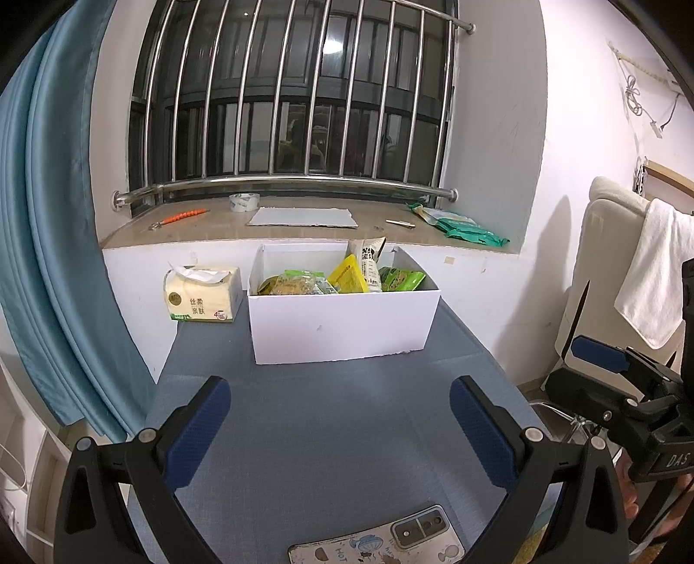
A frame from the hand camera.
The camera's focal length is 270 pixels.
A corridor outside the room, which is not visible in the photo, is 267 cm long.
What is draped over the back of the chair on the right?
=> A white towel is draped over the back of the chair.
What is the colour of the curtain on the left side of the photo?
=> The curtain is blue.
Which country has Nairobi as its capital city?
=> Nairobi is the capital city of Kenya.
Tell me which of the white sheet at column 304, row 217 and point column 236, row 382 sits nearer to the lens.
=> Point column 236, row 382
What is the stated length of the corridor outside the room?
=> 267 cm
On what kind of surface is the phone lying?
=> A table with a dark grey-blue top
